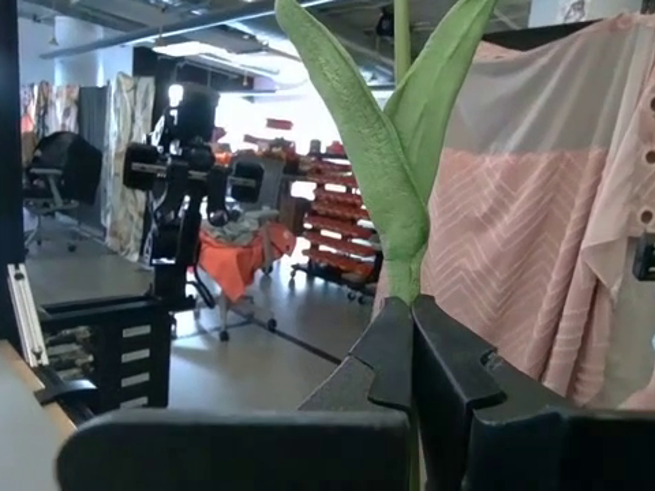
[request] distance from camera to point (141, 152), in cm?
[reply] 61.5
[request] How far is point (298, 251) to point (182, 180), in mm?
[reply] 3258
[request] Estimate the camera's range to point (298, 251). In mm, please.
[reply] 3884
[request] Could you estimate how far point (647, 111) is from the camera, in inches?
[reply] 52.9
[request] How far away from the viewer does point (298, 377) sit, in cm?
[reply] 234.3
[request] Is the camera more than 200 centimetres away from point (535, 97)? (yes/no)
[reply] no
